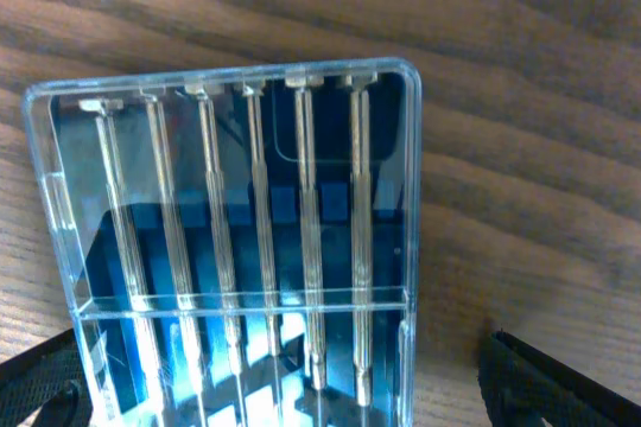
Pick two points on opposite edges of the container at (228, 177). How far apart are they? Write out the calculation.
Real span ≈ 8.5 cm
Edge pixels: (53, 243), (416, 241)
Span in pixels = √((416 - 53)² + (243 - 241)²) = 363 px
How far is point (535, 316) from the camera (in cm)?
9.3
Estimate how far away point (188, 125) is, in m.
0.081
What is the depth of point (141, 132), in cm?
8.1
